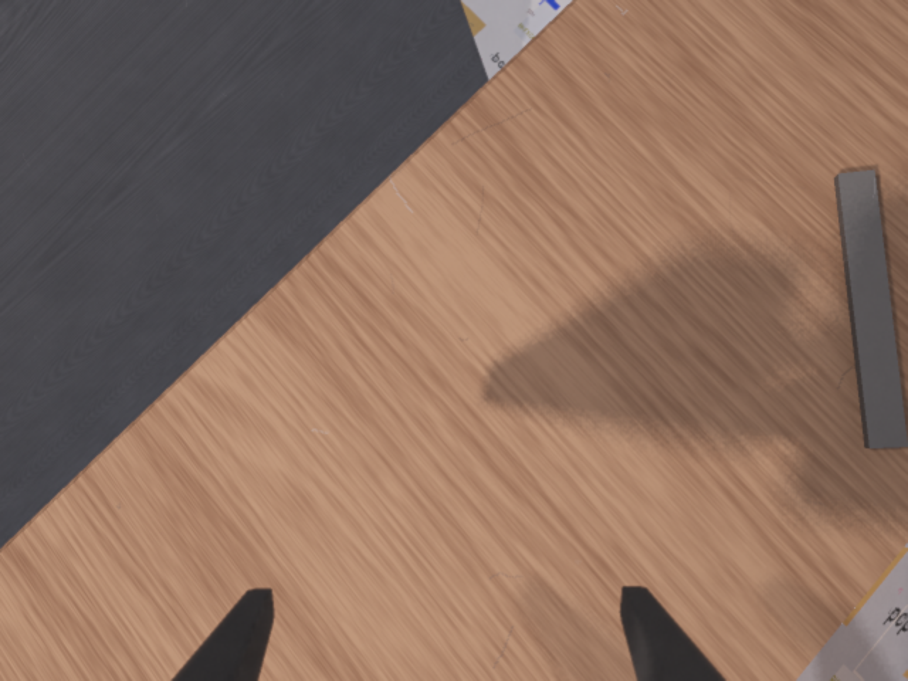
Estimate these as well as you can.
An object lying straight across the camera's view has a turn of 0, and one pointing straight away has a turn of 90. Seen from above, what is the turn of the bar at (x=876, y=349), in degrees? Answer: 87 degrees
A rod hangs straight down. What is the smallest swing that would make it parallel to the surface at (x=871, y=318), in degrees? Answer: 90 degrees
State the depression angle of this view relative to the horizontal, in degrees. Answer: 77 degrees
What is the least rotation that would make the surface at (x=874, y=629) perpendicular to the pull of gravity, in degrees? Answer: 90 degrees
